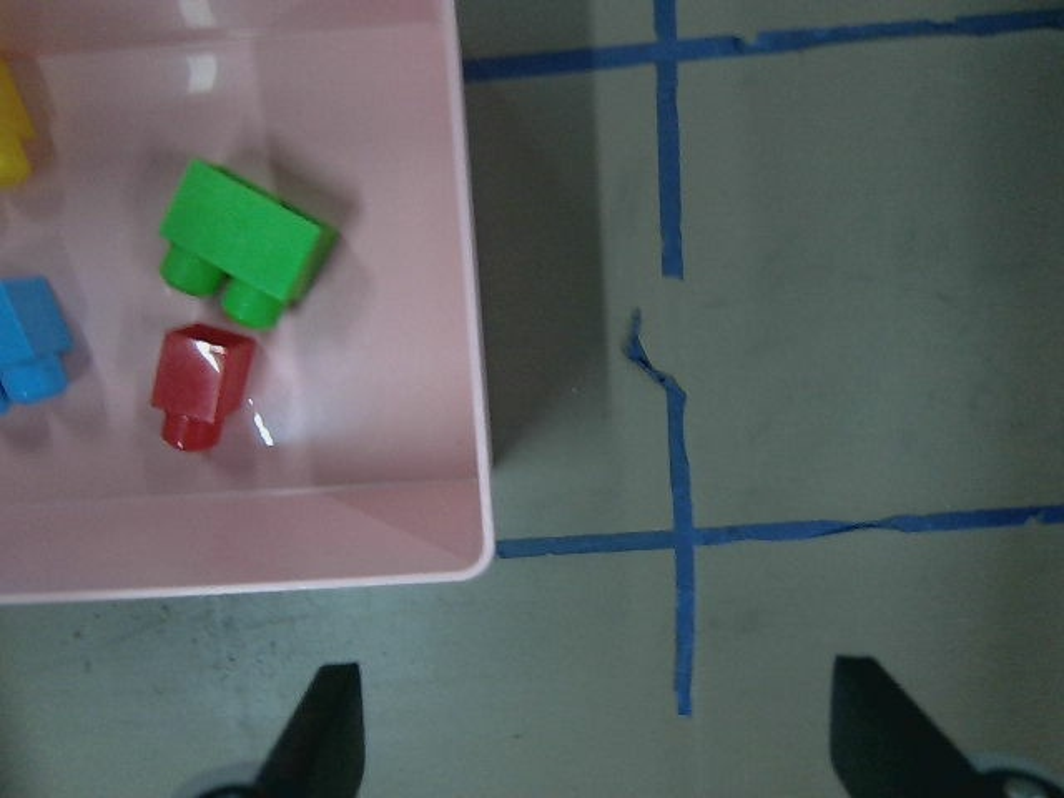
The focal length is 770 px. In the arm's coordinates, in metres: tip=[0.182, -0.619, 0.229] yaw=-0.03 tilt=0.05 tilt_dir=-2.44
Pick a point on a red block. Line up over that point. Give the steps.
Red block: pixel (205, 361)
Spot straight below the gripper: (578, 455)
Offset right in the picture ~ -0.172 m
Offset up in the picture ~ 0.053 m
Picture right, in the arm's axes = (cos(yaw), sin(yaw)) = (cos(-0.03), sin(-0.03)) = (1.000, -0.030)
Picture up, in the arm's axes = (-sin(yaw), cos(yaw)) = (0.030, 1.000)
Move = offset right * picture right + offset up * picture up = -0.172 * (1.000, -0.030) + 0.053 * (0.030, 1.000) = (-0.170, 0.058) m
Goal = tip + move = (0.182, -0.619) + (-0.170, 0.058) = (0.012, -0.561) m
Distance to move = sqrt((-0.170)**2 + 0.058**2) = 0.180 m
Lined up before moving (within 0.02 m)? 0.180 >= 0.02, so no
